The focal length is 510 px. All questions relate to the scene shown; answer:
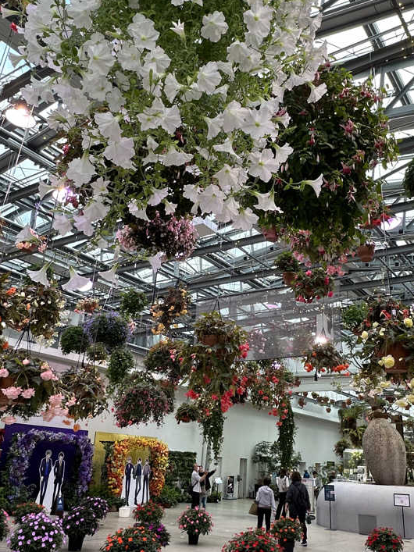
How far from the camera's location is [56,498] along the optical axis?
1443cm

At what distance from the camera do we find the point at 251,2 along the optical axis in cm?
101

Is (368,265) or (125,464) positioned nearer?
(368,265)

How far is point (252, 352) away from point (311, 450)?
2234 cm

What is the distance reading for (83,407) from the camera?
814 cm

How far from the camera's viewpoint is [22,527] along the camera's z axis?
7.59 m

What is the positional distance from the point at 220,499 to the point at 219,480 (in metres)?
0.77

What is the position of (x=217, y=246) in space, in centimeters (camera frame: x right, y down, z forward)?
(27, -74, 1257)

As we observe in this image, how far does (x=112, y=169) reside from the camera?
1.25m

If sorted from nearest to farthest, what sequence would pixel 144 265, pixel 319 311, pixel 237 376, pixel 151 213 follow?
pixel 151 213, pixel 237 376, pixel 319 311, pixel 144 265

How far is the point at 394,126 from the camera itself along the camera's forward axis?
8.37m

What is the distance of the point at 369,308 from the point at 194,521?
6636 millimetres

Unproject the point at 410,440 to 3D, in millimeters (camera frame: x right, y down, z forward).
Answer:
(10004, 8059, 25085)

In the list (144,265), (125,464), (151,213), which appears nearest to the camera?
(151,213)

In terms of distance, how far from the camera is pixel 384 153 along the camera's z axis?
213cm

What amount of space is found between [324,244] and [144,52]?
134 cm

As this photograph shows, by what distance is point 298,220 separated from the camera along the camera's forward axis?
6.13 ft

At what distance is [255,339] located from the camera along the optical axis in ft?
27.8

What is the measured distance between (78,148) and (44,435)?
14028 millimetres

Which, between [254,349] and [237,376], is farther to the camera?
[254,349]

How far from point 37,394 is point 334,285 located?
3.00 metres

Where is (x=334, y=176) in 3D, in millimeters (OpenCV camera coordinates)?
(456, -355, 1778)
